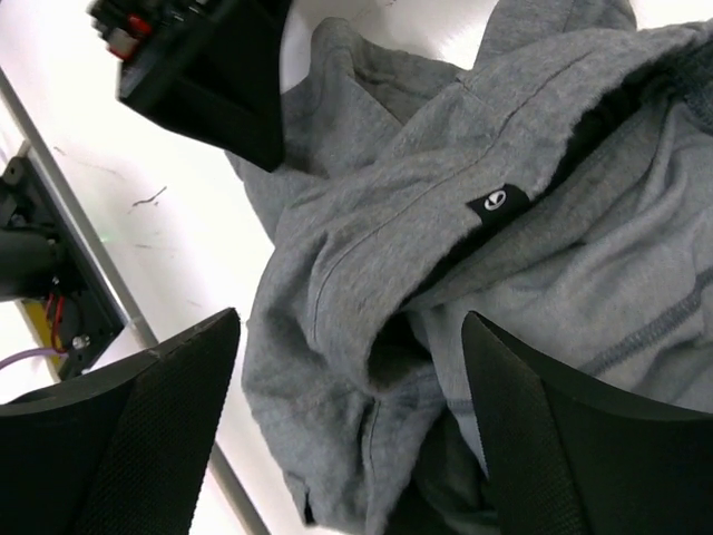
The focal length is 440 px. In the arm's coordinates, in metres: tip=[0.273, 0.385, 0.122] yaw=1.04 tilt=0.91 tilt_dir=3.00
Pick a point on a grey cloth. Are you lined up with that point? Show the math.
Grey cloth: pixel (402, 138)
Spot straight below the gripper: (365, 315)
Offset right in the image ≈ -0.004 m
Offset up in the image ≈ 0.073 m
Image right, in the arm's axes = (cos(yaw), sin(yaw)) = (cos(1.04), sin(1.04)) = (0.506, 0.862)
Image up, in the arm's axes = (-sin(yaw), cos(yaw)) = (-0.862, 0.506)
Move = offset right × image right + offset up × image up = -0.004 × (0.506, 0.862) + 0.073 × (-0.862, 0.506) = (-0.065, 0.033) m
Goal = tip + move = (0.273, 0.385) + (-0.065, 0.033) = (0.208, 0.418) m
Distance to move = √((-0.065)² + 0.033²) = 0.073 m
Lined up (within 0.02 m)? 0.073 ≥ 0.02, so no
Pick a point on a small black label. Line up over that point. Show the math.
Small black label: pixel (508, 201)
Spot straight below the gripper: (365, 315)
Offset right in the image ≈ 0.048 m
Offset up in the image ≈ 0.041 m
Image right, in the arm's axes = (cos(yaw), sin(yaw)) = (cos(1.04), sin(1.04)) = (0.506, 0.862)
Image up, in the arm's axes = (-sin(yaw), cos(yaw)) = (-0.862, 0.506)
Move = offset right × image right + offset up × image up = 0.048 × (0.506, 0.862) + 0.041 × (-0.862, 0.506) = (-0.011, 0.062) m
Goal = tip + move = (0.273, 0.385) + (-0.011, 0.062) = (0.262, 0.447) m
Distance to move = √((-0.011)² + 0.062²) = 0.063 m
Lined up before moving (within 0.02 m)? 0.063 ≥ 0.02, so no
